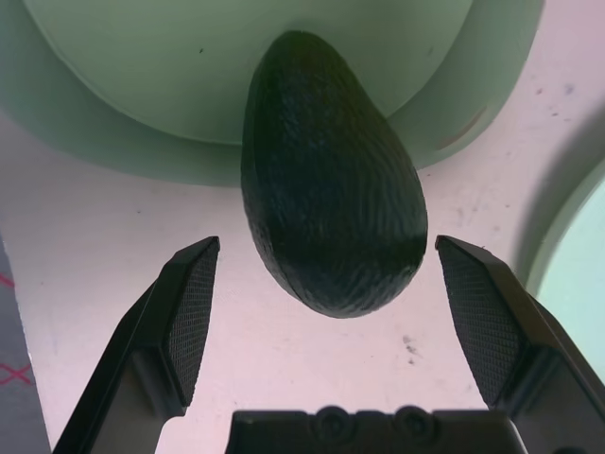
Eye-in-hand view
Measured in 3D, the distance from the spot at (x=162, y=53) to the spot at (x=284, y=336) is 13.2 centimetres.
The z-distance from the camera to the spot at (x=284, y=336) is 17.9 centimetres.
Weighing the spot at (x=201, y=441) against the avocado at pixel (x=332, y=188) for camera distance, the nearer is the avocado at pixel (x=332, y=188).
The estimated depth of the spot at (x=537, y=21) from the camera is 13.9 centimetres.
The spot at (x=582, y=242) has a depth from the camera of 16.6 centimetres.
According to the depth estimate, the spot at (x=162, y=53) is 13.8 centimetres from the camera.
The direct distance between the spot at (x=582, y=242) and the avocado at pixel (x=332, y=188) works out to 14.1 centimetres.
